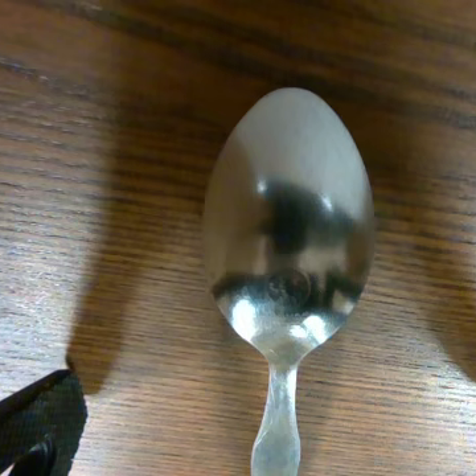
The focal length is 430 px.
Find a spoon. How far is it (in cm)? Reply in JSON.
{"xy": [287, 202], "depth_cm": 6.6}
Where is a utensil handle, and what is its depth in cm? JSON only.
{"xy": [277, 454], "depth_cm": 8.9}
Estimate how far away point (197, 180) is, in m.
0.075
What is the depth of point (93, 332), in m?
0.091
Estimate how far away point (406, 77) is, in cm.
6.7
